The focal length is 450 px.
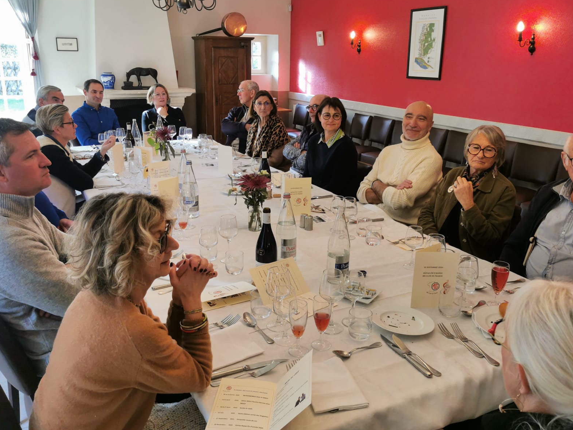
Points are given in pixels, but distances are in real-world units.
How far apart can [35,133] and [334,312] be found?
2635mm

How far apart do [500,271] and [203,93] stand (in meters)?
6.95

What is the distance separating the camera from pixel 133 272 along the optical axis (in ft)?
3.81

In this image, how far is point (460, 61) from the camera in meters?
5.36

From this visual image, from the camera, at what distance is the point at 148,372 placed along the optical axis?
1119 millimetres

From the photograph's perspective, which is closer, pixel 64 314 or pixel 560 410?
pixel 560 410

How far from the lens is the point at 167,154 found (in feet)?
12.6

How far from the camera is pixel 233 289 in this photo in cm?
167

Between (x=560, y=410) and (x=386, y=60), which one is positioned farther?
(x=386, y=60)

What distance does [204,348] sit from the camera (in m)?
1.25

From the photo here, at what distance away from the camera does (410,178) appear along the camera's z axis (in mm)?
3039

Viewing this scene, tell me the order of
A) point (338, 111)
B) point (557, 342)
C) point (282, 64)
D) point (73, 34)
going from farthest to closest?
point (282, 64), point (73, 34), point (338, 111), point (557, 342)

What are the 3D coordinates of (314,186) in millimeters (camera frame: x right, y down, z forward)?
(198, -205, 3206)

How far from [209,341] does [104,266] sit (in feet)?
1.17

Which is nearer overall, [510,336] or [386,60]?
[510,336]

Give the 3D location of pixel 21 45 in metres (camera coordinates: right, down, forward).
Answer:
(-4.24, -2.71, 7.14)

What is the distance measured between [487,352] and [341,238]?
0.74m

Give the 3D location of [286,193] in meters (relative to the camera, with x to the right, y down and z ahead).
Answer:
(0.00, -0.10, 2.10)

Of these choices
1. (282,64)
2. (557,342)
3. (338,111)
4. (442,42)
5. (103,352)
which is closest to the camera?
(557,342)

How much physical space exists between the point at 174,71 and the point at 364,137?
337cm

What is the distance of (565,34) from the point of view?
426 centimetres

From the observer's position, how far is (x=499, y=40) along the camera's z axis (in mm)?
4869

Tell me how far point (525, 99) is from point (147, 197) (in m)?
4.66
